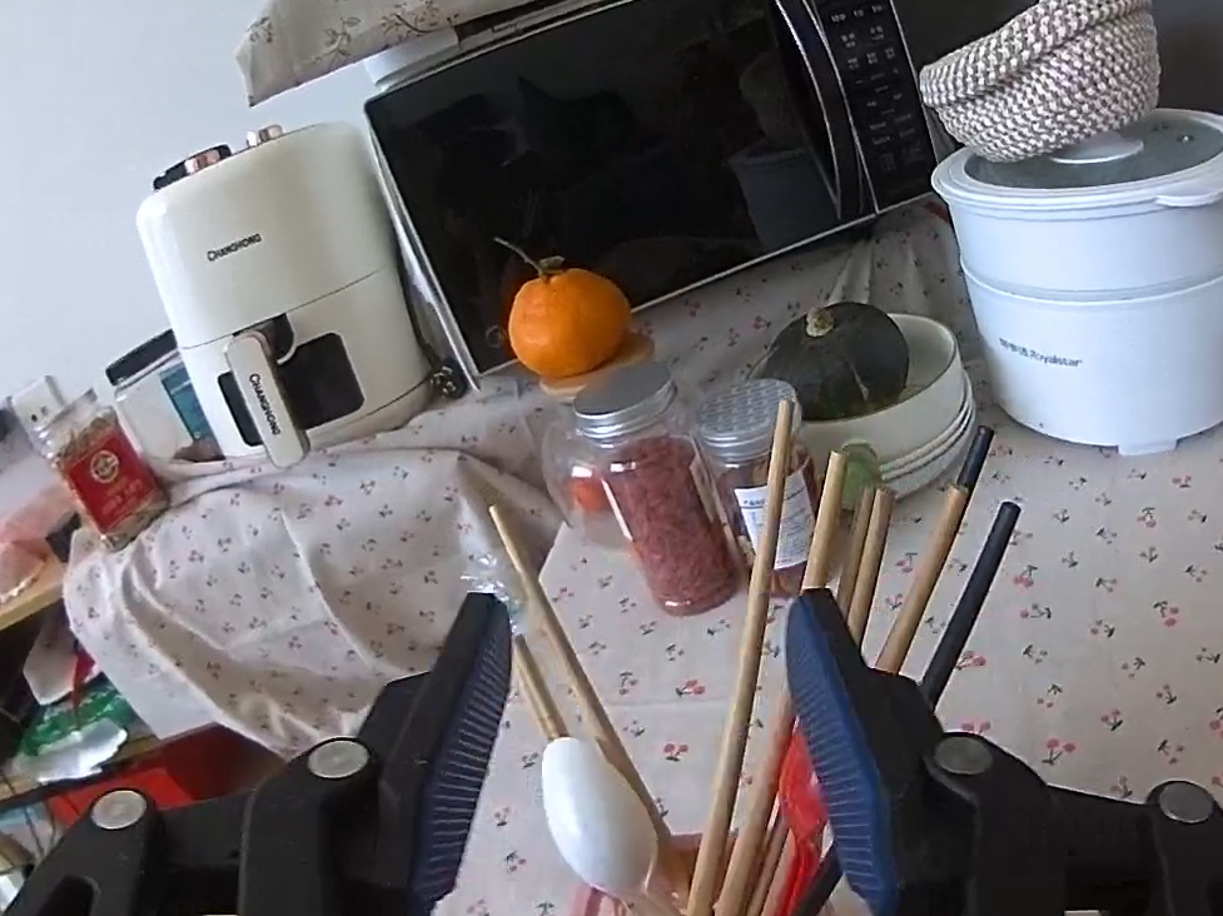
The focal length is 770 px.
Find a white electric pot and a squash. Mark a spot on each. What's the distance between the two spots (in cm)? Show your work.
White electric pot: pixel (1123, 288), depth ≈ 37.3 cm
Squash: pixel (567, 317), depth ≈ 49.7 cm
Offset in the image plane ≈ 32.0 cm
Depth offset = 49.7 − 37.3 = 12.4 cm
Total distance = √(offset in the image plane² + depth offset²) = √(32.0² + 12.4²) = 34.3 cm
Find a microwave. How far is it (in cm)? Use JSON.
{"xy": [699, 119], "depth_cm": 58.3}
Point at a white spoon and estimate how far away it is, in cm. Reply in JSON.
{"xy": [601, 830], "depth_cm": 20.0}
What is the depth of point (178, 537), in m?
0.626
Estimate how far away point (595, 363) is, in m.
0.513
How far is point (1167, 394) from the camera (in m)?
0.395
